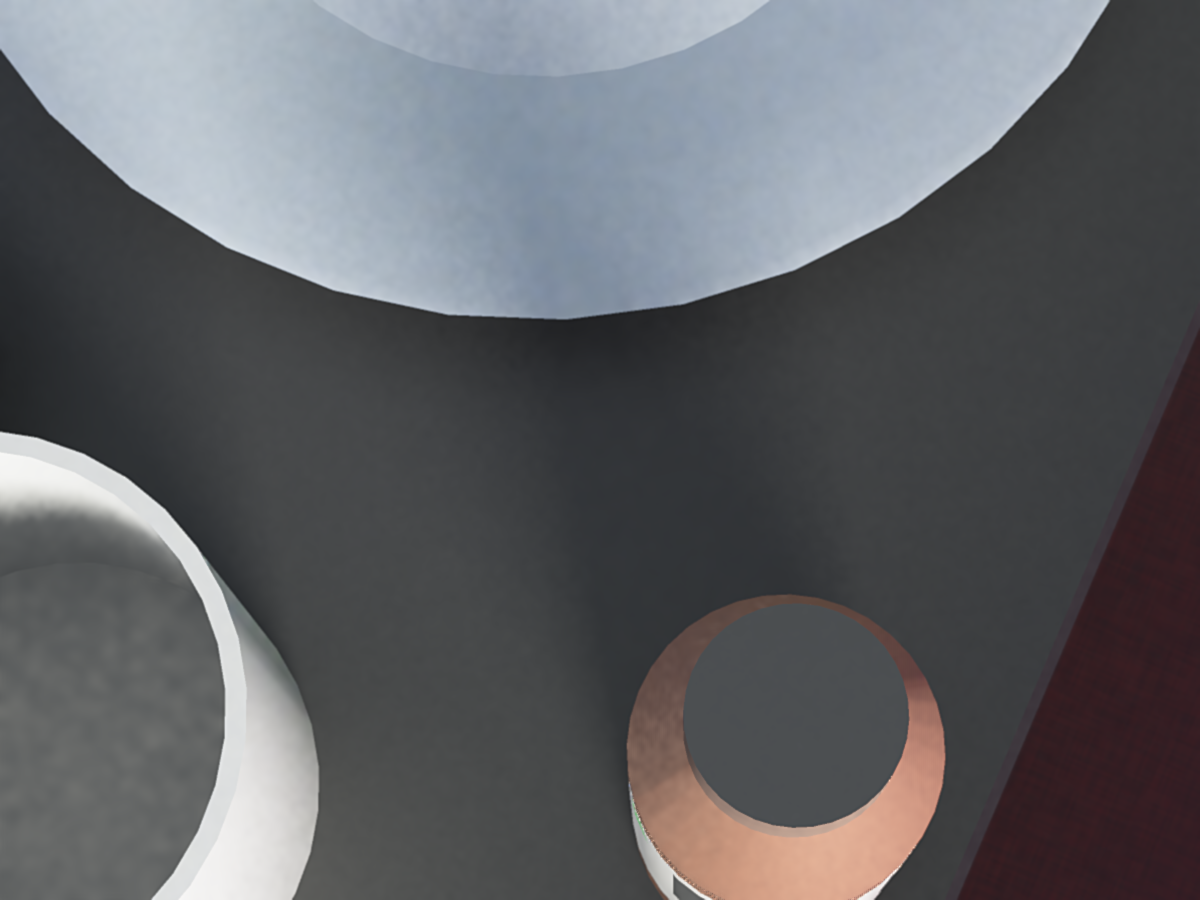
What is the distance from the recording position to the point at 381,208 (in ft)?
1.77

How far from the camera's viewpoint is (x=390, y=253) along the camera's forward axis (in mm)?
536

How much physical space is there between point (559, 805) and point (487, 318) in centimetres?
8.8

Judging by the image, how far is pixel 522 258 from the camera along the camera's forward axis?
53.6cm

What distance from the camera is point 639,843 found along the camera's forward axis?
503mm

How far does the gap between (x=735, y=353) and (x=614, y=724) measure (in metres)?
0.07

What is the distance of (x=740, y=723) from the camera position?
0.41 metres

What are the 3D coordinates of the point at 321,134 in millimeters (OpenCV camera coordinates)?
(-49, -56, 548)

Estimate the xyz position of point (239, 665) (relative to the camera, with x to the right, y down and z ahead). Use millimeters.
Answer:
(-52, 31, 444)

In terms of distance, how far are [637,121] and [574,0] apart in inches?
1.08

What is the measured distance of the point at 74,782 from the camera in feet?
1.74

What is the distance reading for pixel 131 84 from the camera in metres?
0.55

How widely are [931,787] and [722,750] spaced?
1.80 inches

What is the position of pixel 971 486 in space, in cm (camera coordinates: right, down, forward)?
(6.5, 0.6, 54.3)

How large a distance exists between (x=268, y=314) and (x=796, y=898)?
16.9cm

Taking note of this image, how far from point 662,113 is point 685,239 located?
28 millimetres

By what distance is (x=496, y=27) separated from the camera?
559 mm

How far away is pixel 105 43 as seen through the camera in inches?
21.59
